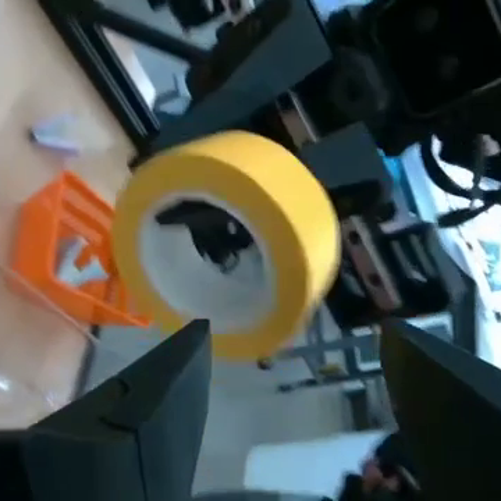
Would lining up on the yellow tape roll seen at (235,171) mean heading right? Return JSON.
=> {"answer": false}
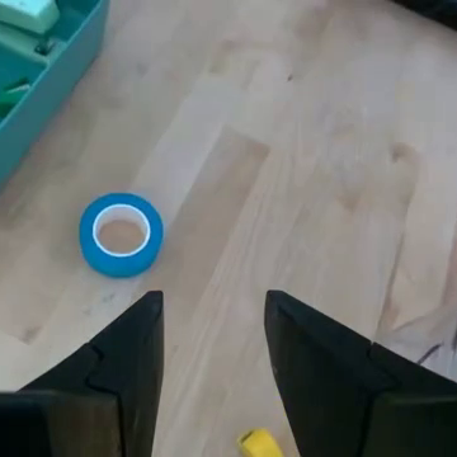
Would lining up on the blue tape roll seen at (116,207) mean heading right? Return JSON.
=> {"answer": false}
